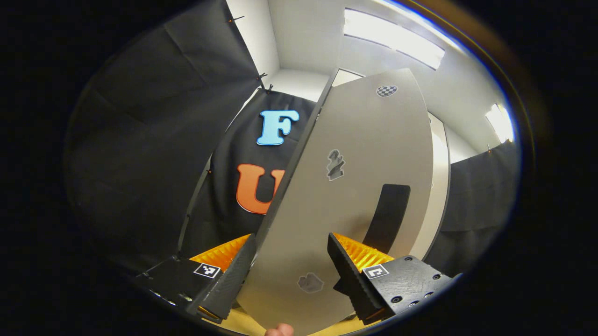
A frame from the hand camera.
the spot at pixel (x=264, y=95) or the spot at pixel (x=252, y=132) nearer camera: The spot at pixel (x=252, y=132)
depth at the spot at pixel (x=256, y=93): 1.001 metres
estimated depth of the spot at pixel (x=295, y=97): 1.058 metres
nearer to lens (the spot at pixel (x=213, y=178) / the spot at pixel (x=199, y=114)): The spot at pixel (x=199, y=114)
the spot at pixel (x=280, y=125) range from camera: 0.937 metres
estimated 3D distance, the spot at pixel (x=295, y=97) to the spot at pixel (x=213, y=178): 0.902 metres
